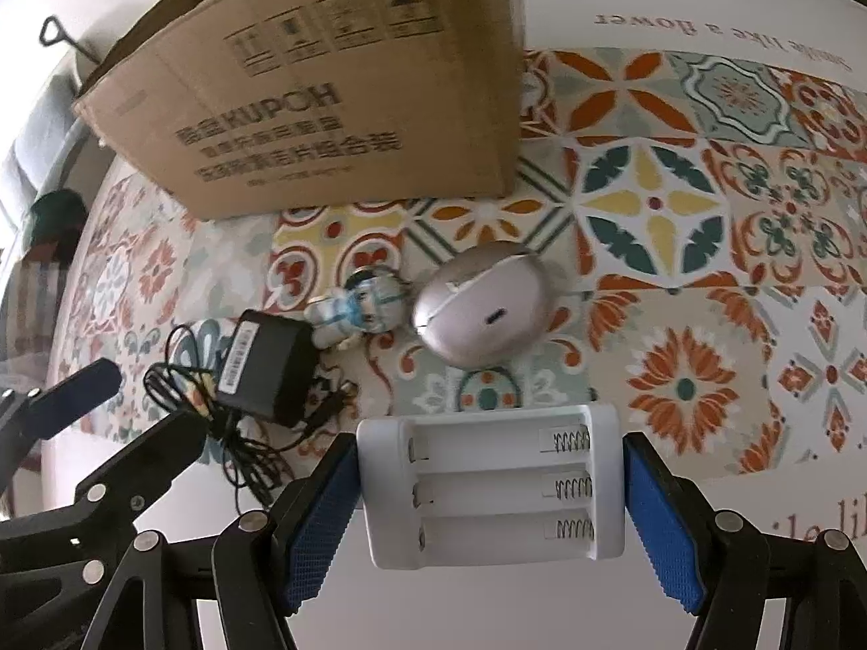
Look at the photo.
The white battery holder seen at (504, 485) stays put; to reach it, must the silver mouse seen at (486, 305) move farther from the camera or closer to it?

closer

Considering only the image's vertical axis, to reach the white battery holder seen at (504, 485), which way does the silver mouse seen at (486, 305) need to move?

down

The gripper's maximum opening is 11 centimetres. Is the silver mouse seen at (486, 305) narrow enough to go between the fingers? Return a boolean.

True

